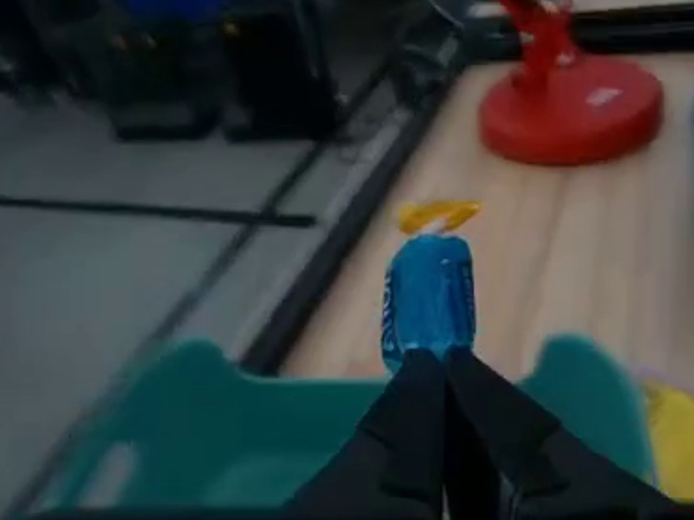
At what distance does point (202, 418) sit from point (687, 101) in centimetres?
44.4

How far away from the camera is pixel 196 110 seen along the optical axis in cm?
270.0

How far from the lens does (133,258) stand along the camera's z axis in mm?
2091

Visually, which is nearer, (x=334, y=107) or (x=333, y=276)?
(x=333, y=276)

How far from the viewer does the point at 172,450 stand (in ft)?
0.883

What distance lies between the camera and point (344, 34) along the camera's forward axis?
332.2cm

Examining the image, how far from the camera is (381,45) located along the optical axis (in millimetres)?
3079

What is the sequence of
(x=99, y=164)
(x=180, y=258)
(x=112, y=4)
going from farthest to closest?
(x=112, y=4), (x=99, y=164), (x=180, y=258)

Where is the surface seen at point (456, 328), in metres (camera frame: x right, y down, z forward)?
(0.020, 0.013, 0.109)

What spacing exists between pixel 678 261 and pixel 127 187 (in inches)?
97.10

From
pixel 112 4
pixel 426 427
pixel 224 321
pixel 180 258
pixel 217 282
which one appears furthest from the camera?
pixel 112 4

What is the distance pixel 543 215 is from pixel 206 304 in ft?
4.892

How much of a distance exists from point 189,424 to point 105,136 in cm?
303.3

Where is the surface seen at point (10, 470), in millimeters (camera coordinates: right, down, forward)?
(-813, 510, 1473)

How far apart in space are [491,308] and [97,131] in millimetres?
3130

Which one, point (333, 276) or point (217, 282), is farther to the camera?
point (217, 282)

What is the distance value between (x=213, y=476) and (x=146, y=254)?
1.910m

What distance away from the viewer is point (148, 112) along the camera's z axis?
9.157ft

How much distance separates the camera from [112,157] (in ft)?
9.218

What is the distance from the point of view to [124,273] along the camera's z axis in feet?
6.670

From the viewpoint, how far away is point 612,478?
0.197ft

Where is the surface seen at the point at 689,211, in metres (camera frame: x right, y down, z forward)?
(0.219, -0.031, 0.377)

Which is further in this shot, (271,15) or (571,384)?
(271,15)
